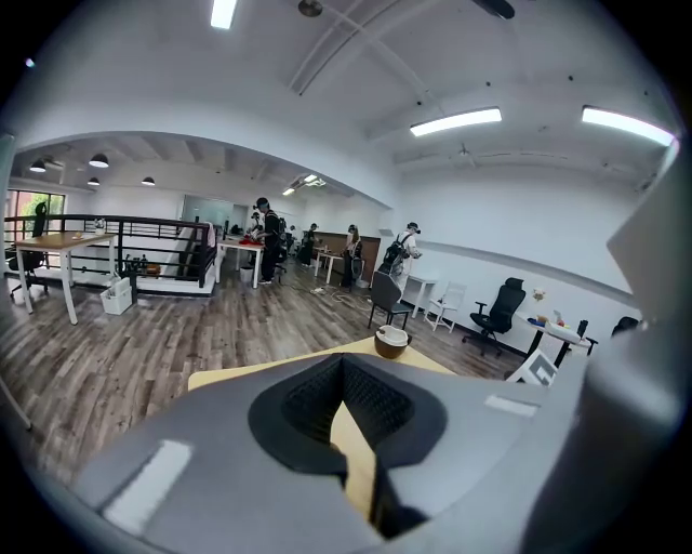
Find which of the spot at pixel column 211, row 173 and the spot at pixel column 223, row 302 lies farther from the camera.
The spot at pixel column 211, row 173
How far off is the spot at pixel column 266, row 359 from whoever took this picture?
About 1.19 metres
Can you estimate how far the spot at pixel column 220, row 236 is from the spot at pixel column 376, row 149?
About 4.43 metres
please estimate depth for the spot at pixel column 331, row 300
About 3.00 metres
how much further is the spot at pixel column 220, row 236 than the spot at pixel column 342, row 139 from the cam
About 1.19 metres
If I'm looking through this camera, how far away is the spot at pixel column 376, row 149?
About 3.03 metres
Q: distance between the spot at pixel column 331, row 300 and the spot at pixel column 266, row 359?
About 1.88 metres
